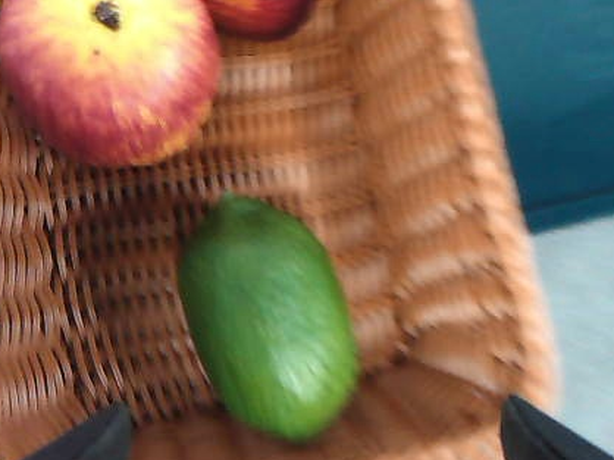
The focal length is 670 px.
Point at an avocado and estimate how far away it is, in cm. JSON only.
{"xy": [263, 297], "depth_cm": 20.9}
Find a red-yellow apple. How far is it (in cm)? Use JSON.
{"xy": [106, 36], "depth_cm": 19.8}
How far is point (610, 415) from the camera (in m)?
0.291
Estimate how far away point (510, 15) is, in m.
0.312
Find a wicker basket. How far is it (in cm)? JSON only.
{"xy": [34, 257], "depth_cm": 24.1}
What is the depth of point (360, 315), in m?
0.271
